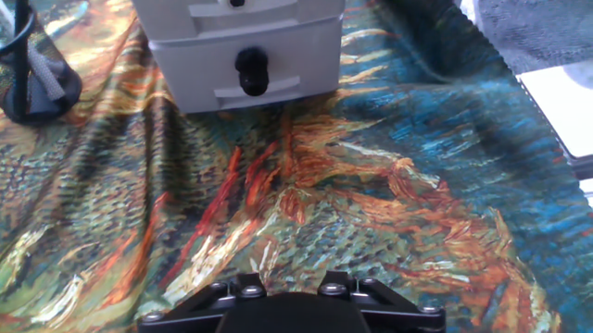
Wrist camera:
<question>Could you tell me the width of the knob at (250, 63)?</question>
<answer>2.3 cm</answer>
